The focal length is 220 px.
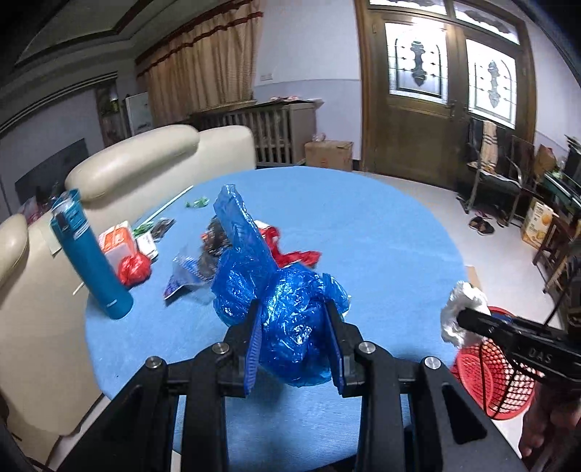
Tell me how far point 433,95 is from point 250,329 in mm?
2783

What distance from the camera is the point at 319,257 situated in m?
0.376

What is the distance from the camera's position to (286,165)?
2.215 metres

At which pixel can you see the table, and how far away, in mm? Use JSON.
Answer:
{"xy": [381, 232], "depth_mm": 442}

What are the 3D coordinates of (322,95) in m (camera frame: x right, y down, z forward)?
(0.378, -1.811, 2.155)

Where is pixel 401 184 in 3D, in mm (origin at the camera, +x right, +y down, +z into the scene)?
(1256, -731, 2231)

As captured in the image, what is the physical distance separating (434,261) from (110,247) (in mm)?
636

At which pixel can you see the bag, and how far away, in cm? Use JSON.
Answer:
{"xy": [291, 312], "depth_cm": 11.2}

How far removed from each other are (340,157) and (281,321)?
7.612ft

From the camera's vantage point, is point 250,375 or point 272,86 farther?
point 272,86

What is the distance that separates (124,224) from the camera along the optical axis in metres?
0.423

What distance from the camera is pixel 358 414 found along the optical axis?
0.183m

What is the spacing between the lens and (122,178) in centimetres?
50.6

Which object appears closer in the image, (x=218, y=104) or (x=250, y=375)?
(x=250, y=375)

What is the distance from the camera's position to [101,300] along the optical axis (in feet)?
0.873

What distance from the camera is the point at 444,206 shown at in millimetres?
1802

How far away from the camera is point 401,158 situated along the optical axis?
7.389 feet

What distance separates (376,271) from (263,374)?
0.242m

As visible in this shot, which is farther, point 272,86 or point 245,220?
point 272,86
